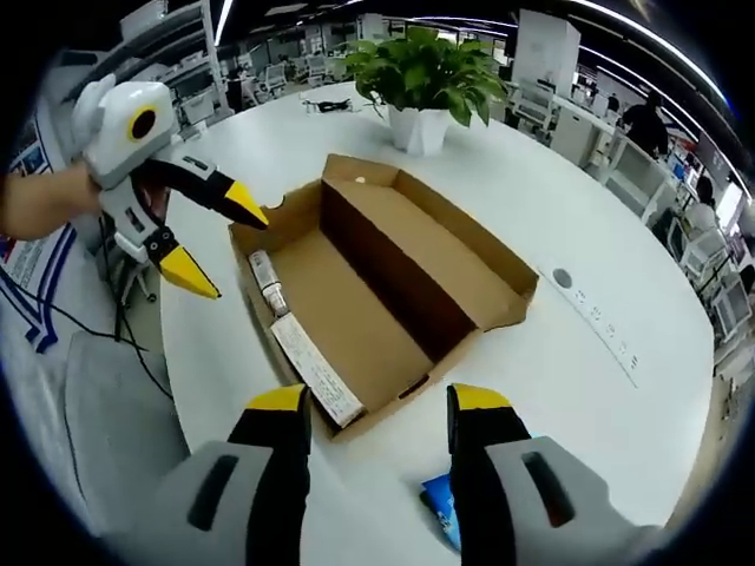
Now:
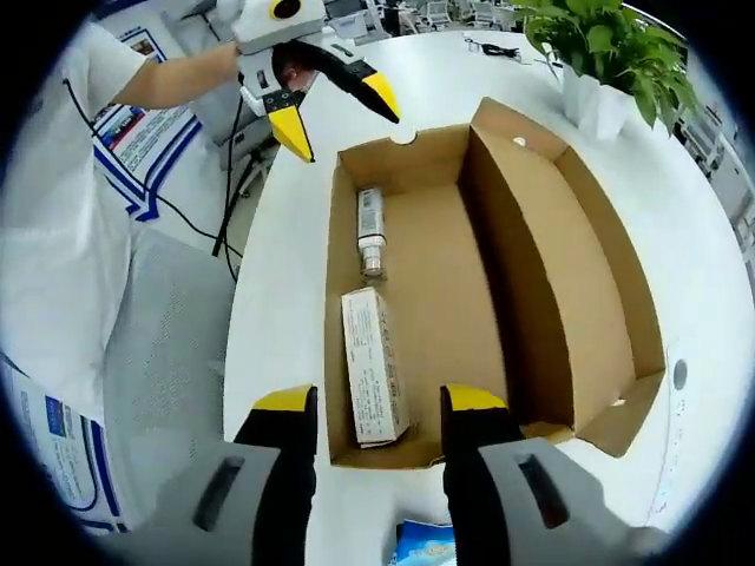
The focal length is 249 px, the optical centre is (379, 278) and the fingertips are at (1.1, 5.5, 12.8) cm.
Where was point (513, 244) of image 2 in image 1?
[381, 254]
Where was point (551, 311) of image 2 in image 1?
[434, 290]
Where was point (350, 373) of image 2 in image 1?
[303, 375]
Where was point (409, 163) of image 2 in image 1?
[283, 220]
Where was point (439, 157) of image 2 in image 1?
[303, 210]
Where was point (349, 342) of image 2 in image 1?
[291, 354]
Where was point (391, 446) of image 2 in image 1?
[363, 413]
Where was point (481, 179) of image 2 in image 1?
[340, 216]
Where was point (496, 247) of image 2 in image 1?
[365, 260]
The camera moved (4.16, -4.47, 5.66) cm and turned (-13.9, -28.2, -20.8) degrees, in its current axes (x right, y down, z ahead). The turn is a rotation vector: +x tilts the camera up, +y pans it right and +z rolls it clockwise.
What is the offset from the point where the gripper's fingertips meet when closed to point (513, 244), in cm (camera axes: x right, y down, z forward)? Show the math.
In image 1: (381, 254)
Lens distortion: too large to triangulate
Depth by eye ~ 18.5 cm
Right of the camera ~ 11.3 cm
Down from the camera ~ -2.8 cm
Offset = (right, down, depth) - fingertips = (11.3, -2.8, 18.5) - (1.1, 5.5, 12.8) = (10.2, -8.3, 5.7) cm
Between the fingers? no
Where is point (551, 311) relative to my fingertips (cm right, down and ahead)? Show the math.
In image 1: (434, 290)
Lens distortion: too large to triangulate
Depth by eye ~ 13.5 cm
Right of the camera ~ 11.4 cm
Down from the camera ~ 2.2 cm
Offset = (right, down, depth) - fingertips = (11.4, 2.2, 13.5) - (1.1, 5.5, 12.8) = (10.3, -3.3, 0.7) cm
Between the fingers? no
